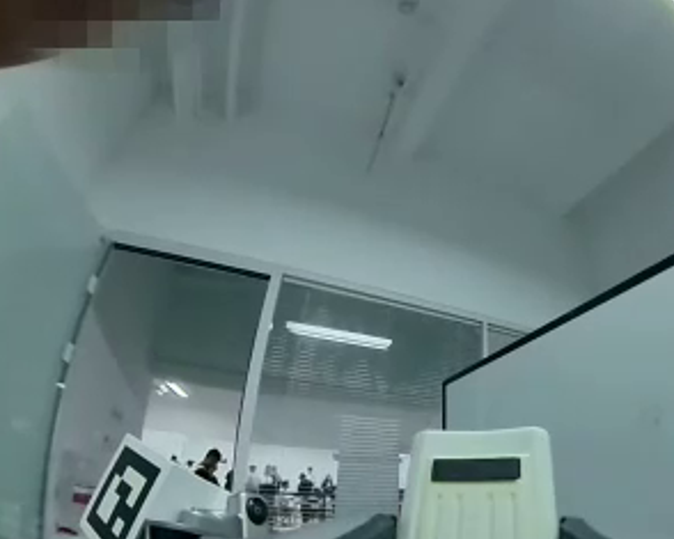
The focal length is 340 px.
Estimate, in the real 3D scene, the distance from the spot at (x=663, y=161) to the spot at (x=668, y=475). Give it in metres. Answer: 2.793 m
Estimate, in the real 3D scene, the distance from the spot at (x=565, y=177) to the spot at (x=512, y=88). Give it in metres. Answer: 0.945 m
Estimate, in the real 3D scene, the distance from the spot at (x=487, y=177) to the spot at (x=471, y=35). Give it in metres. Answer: 1.215 m
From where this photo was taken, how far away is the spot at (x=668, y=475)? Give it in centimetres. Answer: 28.6 cm
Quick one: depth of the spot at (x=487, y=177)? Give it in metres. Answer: 2.730 m
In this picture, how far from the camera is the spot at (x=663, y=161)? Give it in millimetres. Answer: 1892 mm
